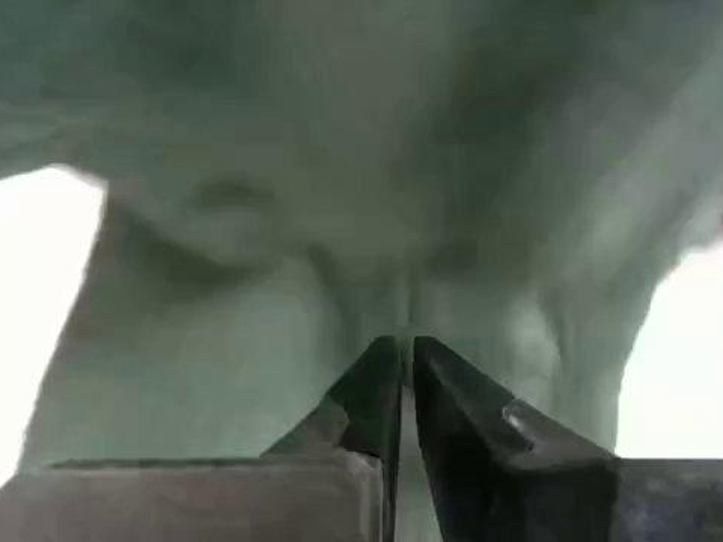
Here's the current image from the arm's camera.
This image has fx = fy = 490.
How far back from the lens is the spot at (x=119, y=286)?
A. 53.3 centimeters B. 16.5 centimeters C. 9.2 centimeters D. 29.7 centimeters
B
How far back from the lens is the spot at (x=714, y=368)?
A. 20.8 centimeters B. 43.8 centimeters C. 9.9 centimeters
A
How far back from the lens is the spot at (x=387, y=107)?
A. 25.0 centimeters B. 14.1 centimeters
B
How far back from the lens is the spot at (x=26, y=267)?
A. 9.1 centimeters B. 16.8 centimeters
B
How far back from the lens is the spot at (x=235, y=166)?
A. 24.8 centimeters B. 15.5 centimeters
B
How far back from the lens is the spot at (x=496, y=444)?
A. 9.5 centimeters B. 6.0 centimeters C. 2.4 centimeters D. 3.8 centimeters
B
